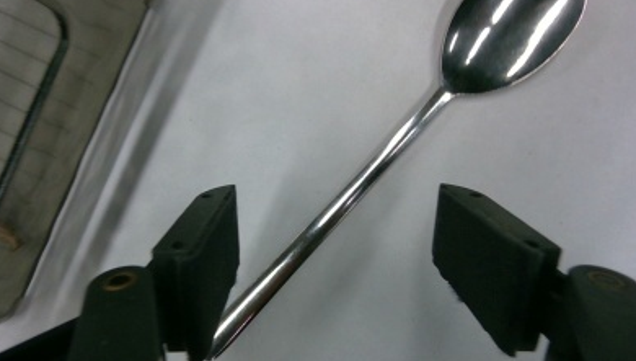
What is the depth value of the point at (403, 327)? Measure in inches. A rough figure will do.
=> 5 inches
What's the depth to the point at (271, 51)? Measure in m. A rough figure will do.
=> 0.13 metres
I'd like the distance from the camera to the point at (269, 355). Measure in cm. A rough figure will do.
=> 13 centimetres
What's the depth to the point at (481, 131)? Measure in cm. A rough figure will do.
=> 13 centimetres
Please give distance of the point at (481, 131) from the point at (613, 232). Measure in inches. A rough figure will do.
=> 2 inches
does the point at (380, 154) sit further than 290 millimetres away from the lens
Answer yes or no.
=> No
